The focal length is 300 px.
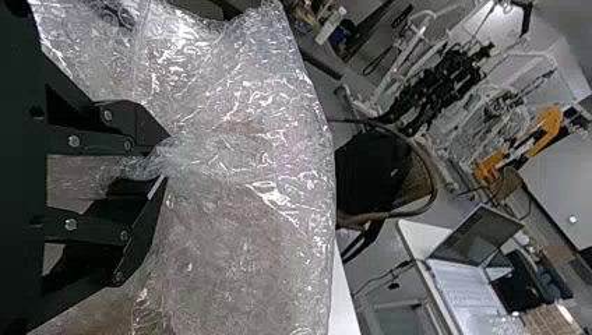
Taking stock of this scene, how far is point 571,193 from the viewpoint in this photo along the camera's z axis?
799.8 centimetres

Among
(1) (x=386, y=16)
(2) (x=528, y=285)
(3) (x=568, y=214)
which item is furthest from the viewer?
(3) (x=568, y=214)

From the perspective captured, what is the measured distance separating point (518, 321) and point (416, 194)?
0.564 m

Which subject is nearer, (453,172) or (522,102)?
(522,102)

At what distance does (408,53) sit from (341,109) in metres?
0.958

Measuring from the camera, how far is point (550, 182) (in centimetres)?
831.9

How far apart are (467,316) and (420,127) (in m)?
2.540

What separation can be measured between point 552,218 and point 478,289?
9.643 m

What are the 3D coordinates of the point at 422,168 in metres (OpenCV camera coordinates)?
(0.566, 0.010, 1.409)

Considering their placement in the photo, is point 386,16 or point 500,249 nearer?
point 500,249

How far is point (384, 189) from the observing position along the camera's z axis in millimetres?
1257

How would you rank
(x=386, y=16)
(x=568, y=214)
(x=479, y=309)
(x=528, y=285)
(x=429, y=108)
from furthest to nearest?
(x=568, y=214)
(x=386, y=16)
(x=429, y=108)
(x=528, y=285)
(x=479, y=309)

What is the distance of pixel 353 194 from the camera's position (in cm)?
130.5

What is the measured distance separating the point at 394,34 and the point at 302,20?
3545mm

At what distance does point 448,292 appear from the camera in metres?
0.876

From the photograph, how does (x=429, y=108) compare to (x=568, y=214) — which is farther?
(x=568, y=214)

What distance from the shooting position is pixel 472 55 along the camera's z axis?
8.546 feet

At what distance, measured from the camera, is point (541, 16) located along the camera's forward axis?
5241 millimetres

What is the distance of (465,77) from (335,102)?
4.117 ft

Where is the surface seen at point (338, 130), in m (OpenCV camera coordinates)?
(0.366, -0.345, 2.946)

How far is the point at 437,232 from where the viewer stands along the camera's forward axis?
1122 mm

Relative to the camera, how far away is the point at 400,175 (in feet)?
4.006

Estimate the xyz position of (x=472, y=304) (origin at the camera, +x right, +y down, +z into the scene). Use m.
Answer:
(0.519, 0.421, 0.909)
